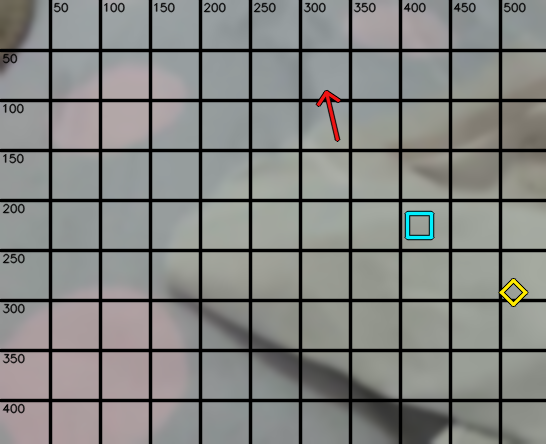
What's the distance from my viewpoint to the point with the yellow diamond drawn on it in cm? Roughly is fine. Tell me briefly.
18 centimetres.
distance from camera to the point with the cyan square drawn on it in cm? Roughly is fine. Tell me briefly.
I'd say 21 centimetres.
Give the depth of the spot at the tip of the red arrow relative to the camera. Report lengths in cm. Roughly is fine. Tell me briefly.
Around 32 centimetres.
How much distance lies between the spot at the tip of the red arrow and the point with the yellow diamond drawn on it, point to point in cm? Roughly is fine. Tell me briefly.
Best guess: 17 centimetres.
